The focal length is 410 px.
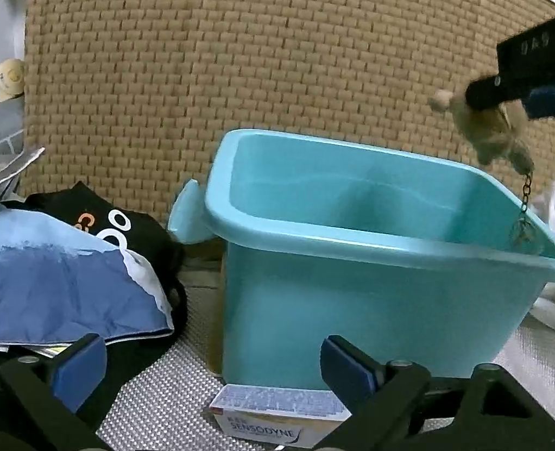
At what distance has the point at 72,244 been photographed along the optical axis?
307mm

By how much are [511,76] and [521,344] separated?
1.073 ft

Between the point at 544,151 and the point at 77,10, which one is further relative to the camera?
the point at 544,151

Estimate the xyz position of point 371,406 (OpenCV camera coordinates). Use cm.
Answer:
(2.1, 3.7, 7.7)

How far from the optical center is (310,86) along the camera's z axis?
1.404 ft

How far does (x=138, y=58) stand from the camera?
15.55 inches

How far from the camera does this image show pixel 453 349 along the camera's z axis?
10.36 inches

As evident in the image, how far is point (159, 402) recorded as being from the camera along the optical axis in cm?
26.5

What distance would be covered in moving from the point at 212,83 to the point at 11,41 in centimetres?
36.3

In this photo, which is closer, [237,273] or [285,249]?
[285,249]

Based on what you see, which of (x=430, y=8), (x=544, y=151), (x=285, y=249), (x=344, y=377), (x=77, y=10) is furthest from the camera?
(x=544, y=151)

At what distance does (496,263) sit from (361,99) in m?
0.28

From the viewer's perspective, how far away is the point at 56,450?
0.178 ft

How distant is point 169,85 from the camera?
41.0 centimetres

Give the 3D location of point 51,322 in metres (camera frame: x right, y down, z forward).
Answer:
(-0.156, 0.068, 0.246)

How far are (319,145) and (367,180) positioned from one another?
56 mm

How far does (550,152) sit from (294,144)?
0.41m

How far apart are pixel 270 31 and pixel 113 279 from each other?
0.978 ft

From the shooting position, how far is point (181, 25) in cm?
38.8

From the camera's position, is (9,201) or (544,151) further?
(544,151)

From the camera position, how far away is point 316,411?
0.706 ft

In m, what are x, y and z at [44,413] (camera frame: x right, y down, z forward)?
(-0.045, 0.037, 0.064)

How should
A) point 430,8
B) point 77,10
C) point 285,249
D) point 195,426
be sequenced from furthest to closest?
point 430,8 > point 77,10 > point 195,426 > point 285,249
